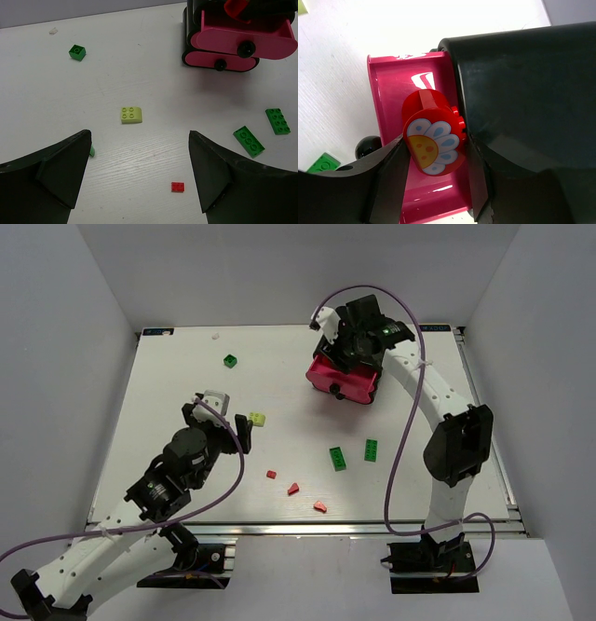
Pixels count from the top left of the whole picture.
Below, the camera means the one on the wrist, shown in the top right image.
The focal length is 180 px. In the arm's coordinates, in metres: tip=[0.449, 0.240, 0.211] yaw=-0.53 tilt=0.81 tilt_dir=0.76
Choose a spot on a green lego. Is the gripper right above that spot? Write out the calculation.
Green lego: at (324, 163)
Going straight down, the gripper lands at: (439, 135)
Offset right in the image ≈ -0.148 m
Offset up in the image ≈ -0.083 m
Image right, in the arm's axes = (cos(yaw), sin(yaw)) = (cos(-0.53), sin(-0.53)) = (0.863, -0.506)
Image up, in the arm's axes = (-sin(yaw), cos(yaw)) = (0.506, 0.863)
Move = offset right × image right + offset up × image up = -0.148 × (0.863, -0.506) + (-0.083) × (0.506, 0.863) = (-0.170, 0.003) m
Goal = tip + move = (0.449, 0.240) + (-0.170, 0.003) = (0.279, 0.243) m
Distance to move = √((-0.170)² + 0.003²) = 0.170 m
Lined up (within 0.02 m)? 0.170 ≥ 0.02, so no
